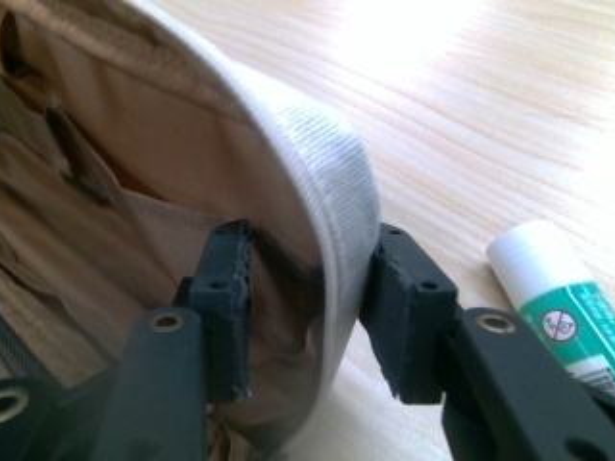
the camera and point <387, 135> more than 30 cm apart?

Nope

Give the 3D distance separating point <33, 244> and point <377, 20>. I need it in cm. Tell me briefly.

The segment joining point <33, 244> and point <377, 20> has a length of 25 cm.

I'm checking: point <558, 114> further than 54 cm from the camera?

Nope

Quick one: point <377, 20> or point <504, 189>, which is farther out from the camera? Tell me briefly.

Looking at point <504, 189> and point <377, 20>, the one further back is point <377, 20>.

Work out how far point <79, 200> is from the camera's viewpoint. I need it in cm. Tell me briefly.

In this image, the depth of point <79, 200> is roughly 18 cm.

